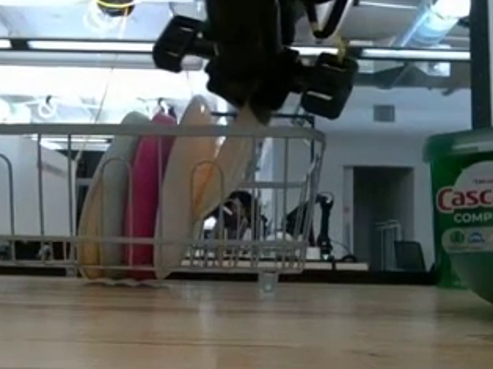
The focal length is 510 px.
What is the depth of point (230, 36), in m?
0.40
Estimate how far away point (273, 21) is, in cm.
39.3
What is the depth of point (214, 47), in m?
0.46
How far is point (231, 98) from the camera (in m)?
0.48
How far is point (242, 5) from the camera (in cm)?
36.5
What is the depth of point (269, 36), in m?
0.40
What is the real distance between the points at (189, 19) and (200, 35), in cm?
1.9
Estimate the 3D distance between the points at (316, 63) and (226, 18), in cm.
9.0
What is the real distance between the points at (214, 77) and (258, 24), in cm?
9.5
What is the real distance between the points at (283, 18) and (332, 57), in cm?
5.2
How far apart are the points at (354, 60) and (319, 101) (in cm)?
4.5
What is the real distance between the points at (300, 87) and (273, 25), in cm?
5.3
